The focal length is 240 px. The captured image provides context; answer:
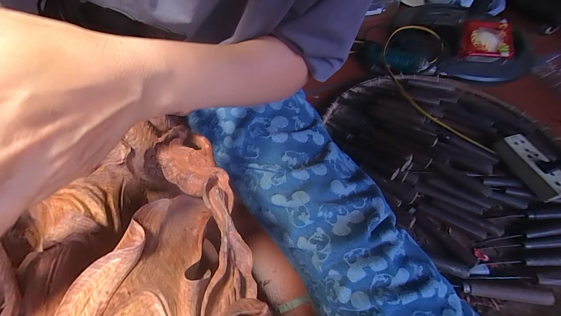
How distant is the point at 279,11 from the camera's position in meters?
0.212

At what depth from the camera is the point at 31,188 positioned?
0.117 meters

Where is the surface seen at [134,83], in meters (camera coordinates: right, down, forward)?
(-0.090, -0.046, 0.148)

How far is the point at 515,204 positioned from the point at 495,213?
0.114 feet

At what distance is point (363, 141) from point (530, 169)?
10.79 inches

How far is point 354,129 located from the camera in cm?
51.2

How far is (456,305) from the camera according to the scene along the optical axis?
0.270 metres

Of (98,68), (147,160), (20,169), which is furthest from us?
(147,160)

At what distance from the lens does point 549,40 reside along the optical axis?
2.053 feet

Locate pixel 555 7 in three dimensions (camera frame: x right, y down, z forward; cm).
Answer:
(74.8, -40.9, 64.9)

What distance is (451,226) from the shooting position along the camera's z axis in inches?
15.69

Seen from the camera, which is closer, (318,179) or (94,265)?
(94,265)

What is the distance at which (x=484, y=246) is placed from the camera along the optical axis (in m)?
0.378

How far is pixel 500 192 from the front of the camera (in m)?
0.428

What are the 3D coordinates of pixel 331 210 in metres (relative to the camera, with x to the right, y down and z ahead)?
(0.058, 0.059, 0.270)

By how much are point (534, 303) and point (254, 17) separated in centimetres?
52.0

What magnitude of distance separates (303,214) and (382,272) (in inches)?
4.10

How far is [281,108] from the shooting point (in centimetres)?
33.3

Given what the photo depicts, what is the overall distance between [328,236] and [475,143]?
1.333ft

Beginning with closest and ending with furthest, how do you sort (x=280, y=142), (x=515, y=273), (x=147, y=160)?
(x=147, y=160)
(x=280, y=142)
(x=515, y=273)

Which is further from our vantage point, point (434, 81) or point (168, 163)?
point (434, 81)

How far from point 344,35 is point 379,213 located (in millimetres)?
188
